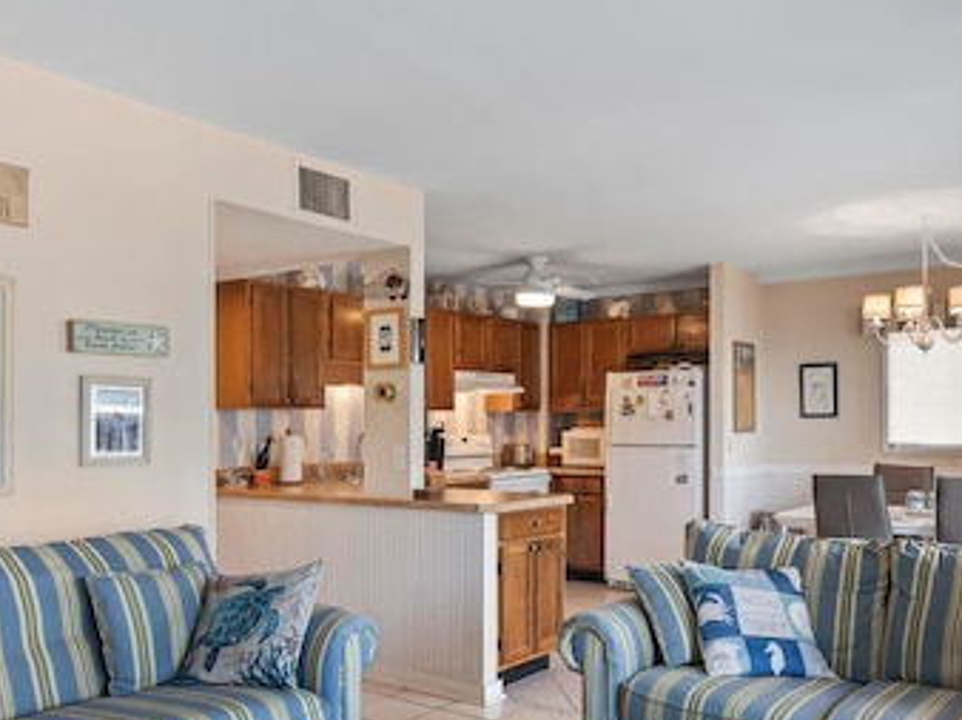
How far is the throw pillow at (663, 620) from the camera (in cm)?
312.5
